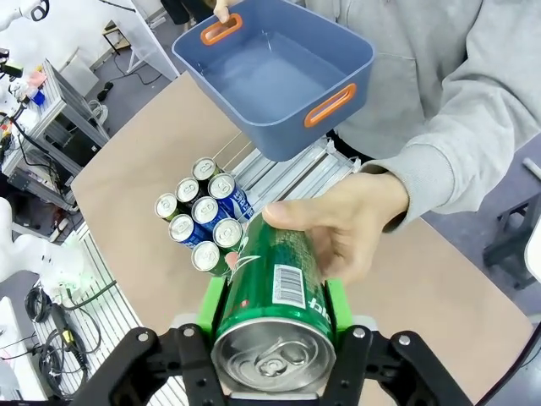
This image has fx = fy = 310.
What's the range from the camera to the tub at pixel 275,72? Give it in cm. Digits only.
46.5
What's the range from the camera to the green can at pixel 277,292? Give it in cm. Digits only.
10.8
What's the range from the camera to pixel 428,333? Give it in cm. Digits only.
49.3
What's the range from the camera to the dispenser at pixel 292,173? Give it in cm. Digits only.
67.4
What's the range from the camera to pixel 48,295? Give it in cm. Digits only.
84.1
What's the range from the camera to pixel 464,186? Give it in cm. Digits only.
27.4
